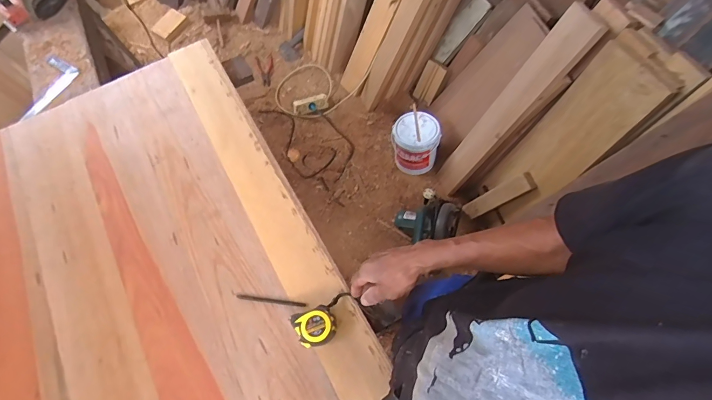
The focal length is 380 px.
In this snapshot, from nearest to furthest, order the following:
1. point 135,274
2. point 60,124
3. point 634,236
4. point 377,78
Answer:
point 634,236
point 135,274
point 60,124
point 377,78

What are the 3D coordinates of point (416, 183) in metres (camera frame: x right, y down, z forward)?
(0.249, -0.068, 1.571)

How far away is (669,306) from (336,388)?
558 millimetres

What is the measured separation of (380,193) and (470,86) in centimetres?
62.8

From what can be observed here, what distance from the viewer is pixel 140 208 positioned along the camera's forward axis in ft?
2.720

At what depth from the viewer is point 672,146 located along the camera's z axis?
876mm

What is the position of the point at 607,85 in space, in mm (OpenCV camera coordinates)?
(695, -317, 1048)

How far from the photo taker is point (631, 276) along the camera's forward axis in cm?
23.8

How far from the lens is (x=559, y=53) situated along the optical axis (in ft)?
3.337

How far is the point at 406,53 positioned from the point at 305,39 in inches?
19.77

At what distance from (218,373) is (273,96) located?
4.533 ft

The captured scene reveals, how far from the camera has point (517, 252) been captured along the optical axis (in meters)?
0.496

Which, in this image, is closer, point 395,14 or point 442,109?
point 395,14

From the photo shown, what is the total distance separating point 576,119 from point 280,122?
113.6cm

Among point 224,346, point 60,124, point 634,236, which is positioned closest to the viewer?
point 634,236

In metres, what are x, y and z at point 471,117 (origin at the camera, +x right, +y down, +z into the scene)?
(0.533, -0.379, 1.747)

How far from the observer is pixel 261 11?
1.826 metres

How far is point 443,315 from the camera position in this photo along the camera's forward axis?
0.473 m

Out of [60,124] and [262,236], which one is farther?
[60,124]

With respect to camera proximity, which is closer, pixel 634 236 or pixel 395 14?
pixel 634 236

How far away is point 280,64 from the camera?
1.829 metres

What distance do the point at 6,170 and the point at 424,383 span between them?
1025 millimetres

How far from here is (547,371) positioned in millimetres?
274
